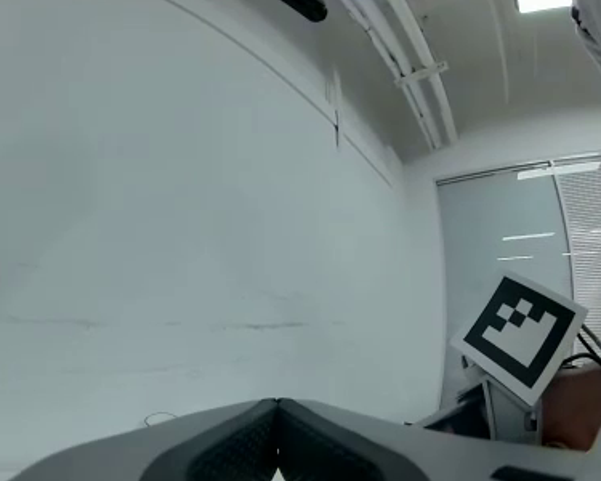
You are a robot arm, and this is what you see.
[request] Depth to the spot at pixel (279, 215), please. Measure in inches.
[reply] 31.9 inches
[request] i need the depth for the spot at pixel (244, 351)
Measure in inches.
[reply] 25.0 inches
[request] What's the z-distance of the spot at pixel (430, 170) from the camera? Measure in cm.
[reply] 198.8 centimetres
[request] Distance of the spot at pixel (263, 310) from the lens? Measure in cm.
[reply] 70.9 centimetres
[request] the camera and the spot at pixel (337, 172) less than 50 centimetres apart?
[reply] No
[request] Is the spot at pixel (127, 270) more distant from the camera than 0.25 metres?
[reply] Yes
